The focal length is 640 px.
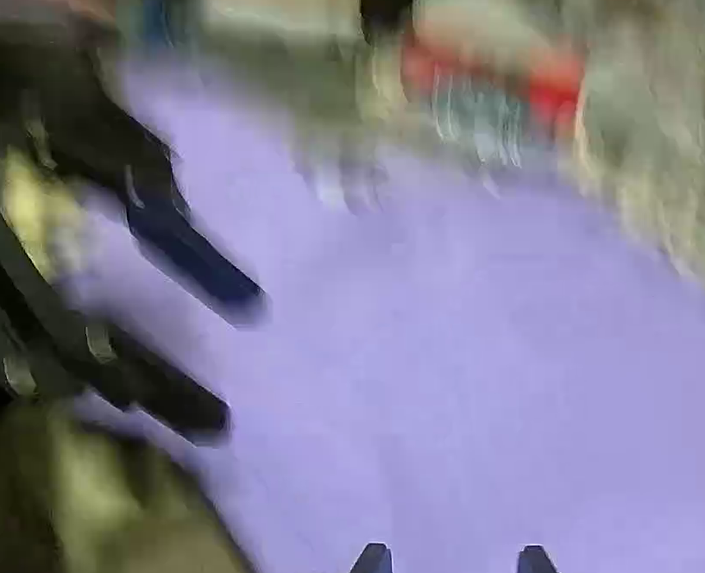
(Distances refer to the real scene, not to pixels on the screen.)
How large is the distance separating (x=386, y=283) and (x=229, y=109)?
342mm

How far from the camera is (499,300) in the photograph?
1.147ft

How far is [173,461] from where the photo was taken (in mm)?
221

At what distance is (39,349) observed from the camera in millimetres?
162

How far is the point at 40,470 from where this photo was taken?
0.228 metres

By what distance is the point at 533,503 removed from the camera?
0.722 feet

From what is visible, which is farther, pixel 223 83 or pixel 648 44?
pixel 648 44

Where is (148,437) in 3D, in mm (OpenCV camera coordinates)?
(-77, 53, 228)

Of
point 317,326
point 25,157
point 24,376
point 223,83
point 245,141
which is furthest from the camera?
point 223,83

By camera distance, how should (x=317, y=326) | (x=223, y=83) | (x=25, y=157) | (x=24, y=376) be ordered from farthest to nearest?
(x=223, y=83) → (x=317, y=326) → (x=25, y=157) → (x=24, y=376)

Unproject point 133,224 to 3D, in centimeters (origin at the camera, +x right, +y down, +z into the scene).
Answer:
(-8.0, -2.4, 22.5)

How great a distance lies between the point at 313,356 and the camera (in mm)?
277

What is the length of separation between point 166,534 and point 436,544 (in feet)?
0.298

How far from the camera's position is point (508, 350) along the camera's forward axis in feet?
1.013

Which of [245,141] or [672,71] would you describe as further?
[672,71]

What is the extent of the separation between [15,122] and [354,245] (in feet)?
0.715

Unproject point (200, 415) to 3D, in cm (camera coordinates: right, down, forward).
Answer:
(-4.8, 3.9, 19.6)

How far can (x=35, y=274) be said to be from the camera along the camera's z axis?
167 millimetres

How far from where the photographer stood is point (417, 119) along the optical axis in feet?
2.161

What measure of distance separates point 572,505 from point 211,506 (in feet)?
0.437

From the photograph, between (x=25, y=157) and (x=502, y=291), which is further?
(x=502, y=291)

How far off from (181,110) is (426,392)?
1.333 feet

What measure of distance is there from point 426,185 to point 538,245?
0.414ft
